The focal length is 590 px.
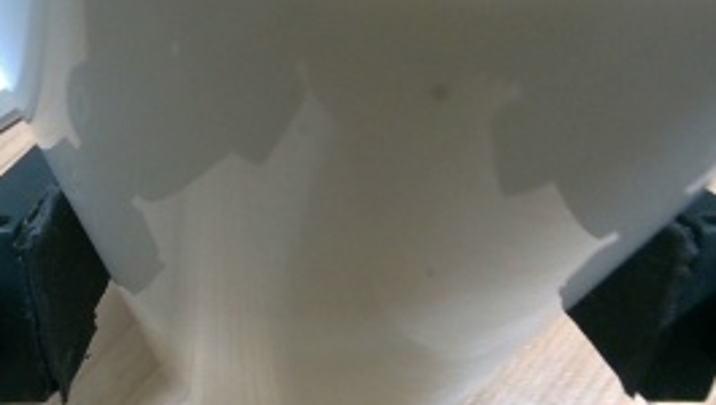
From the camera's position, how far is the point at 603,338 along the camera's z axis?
3.78 inches

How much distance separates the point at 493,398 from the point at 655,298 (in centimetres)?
5.9

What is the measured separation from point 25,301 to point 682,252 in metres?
0.083

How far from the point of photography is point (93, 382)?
12.6 cm

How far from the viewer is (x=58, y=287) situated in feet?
0.248

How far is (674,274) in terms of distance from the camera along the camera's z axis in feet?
0.267

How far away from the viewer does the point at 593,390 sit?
13.9 cm

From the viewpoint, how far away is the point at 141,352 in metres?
0.130

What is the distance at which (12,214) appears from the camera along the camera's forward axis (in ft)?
0.233

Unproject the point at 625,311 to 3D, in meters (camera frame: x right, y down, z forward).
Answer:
(0.038, 0.016, 0.090)

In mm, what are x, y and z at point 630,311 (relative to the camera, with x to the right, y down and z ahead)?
(38, 15, 90)

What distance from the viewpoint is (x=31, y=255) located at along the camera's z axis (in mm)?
69

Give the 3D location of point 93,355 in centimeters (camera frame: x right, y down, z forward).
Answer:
(-6.0, 3.5, 12.9)

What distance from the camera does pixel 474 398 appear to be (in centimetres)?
13.4
